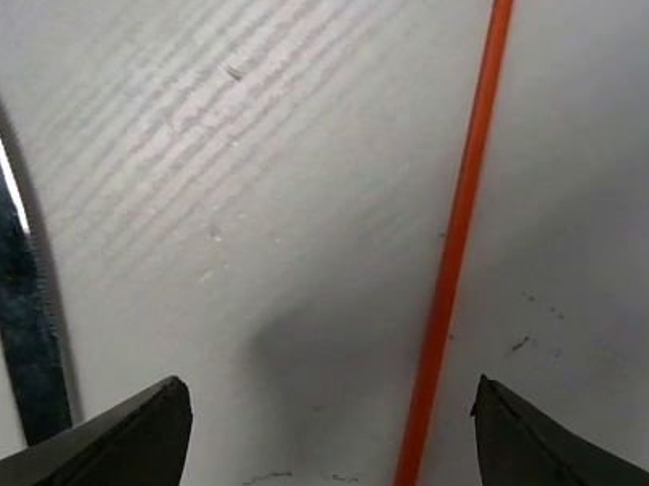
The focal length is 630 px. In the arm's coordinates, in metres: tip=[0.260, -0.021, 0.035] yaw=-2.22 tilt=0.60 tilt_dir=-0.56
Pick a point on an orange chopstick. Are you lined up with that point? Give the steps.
Orange chopstick: at (431, 356)
Going straight down, the gripper lands at: (342, 355)
Offset right in the picture ~ 0.024 m
Offset up in the picture ~ 0.001 m
Picture right, in the arm's axes = (cos(yaw), sin(yaw)) = (cos(-2.22), sin(-2.22)) = (-0.605, -0.797)
Picture up, in the arm's axes = (-sin(yaw), cos(yaw)) = (0.797, -0.605)
Move = offset right * picture right + offset up * picture up = 0.024 * (-0.605, -0.797) + 0.001 * (0.797, -0.605) = (-0.014, -0.020) m
New position = tip + move = (0.260, -0.021) + (-0.014, -0.020) = (0.246, -0.041) m
Distance to move = sqrt((-0.014)**2 + (-0.020)**2) = 0.024 m
Lined up (within 0.02 m)? 0.024 >= 0.02, so no
